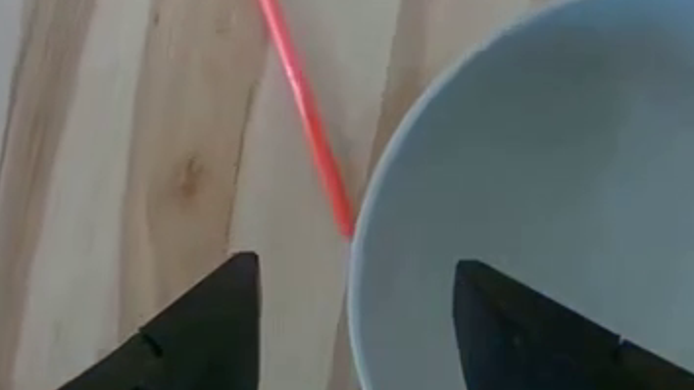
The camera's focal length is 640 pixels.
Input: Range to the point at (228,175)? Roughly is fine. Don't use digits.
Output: two hundred twenty-five millimetres
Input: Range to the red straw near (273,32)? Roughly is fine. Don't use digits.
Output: two hundred twenty millimetres
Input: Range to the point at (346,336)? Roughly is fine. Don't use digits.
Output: two hundred thirty-eight millimetres
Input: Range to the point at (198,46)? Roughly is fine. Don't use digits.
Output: two hundred nineteen millimetres
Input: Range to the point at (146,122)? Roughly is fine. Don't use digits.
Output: two hundred twenty millimetres
